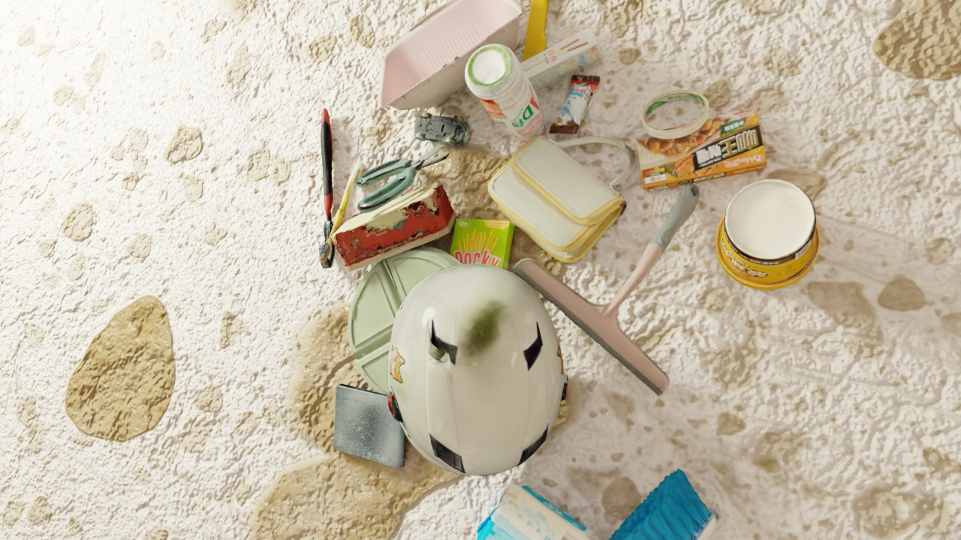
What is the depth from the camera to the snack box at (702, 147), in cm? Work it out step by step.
Edge pixels: (639, 164), (763, 138)
Physical size across the line of sight ≈ 16.4 cm
Apparent size = √((763 − 639)² + (164 − 138)²) = 127 px
Focal length ≈ 690 px
Depth = focal length × physical size ÷ apparent size = 690 × 16.4 ÷ 127 = 89.1 cm
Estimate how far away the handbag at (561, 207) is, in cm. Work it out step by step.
Edge pixels: (623, 142), (535, 242)
Physical size across the line of sight ≈ 18.2 cm
Apparent size = √((623 − 535)² + (242 − 142)²) = 133 px
Depth = focal length × physical size ÷ apparent size = 690 × 18.2 ÷ 133 = 94.4 cm
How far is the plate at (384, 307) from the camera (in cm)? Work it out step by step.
Edge pixels: (442, 250), (366, 383)
Physical size across the line of sight ≈ 21.4 cm
Apparent size = √((442 − 366)² + (383 − 250)²) = 153 px
Depth = focal length × physical size ÷ apparent size = 690 × 21.4 ÷ 153 = 96.5 cm
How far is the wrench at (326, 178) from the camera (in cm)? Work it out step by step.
Edge pixels: (327, 111), (326, 268)
Physical size across the line of sight ≈ 24.7 cm
Apparent size = √((327 − 326)² + (268 − 111)²) = 157 px
Depth = focal length × physical size ÷ apparent size = 690 × 24.7 ÷ 157 = 108.6 cm
